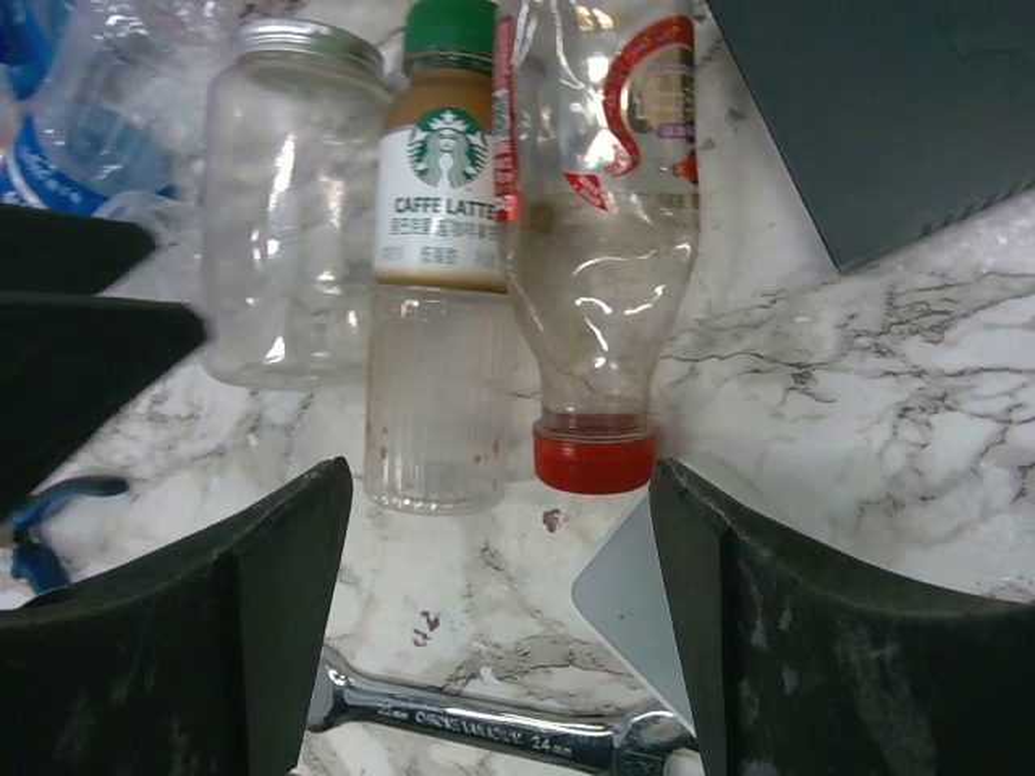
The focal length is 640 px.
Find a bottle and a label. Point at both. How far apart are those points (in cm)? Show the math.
Bottle: at (594, 76), depth: about 16.9 cm
Label: at (437, 202), depth: about 19.9 cm
Gap across the image: about 5.2 cm
Depth gap = 19.9 - 16.9 = 3.0 cm
Straight-line distance = sqrt(gap across the image^2 + depth gap^2) = sqrt(5.2^2 + 3.0^2) = 6.0 cm
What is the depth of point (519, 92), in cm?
17.5
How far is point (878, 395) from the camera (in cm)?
18.9
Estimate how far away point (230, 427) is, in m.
0.33
